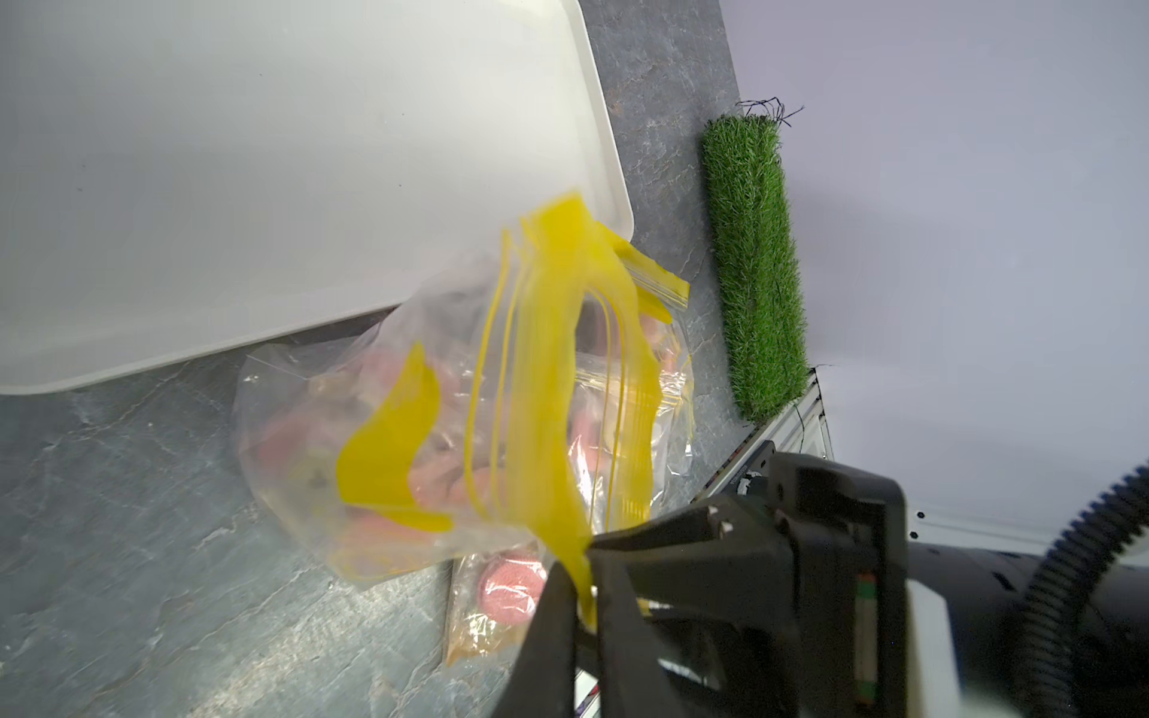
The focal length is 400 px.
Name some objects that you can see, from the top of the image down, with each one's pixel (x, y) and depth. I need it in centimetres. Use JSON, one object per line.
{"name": "white plastic tray", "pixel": [178, 180], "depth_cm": 19.2}
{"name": "green artificial grass mat", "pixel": [765, 322], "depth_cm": 50.3}

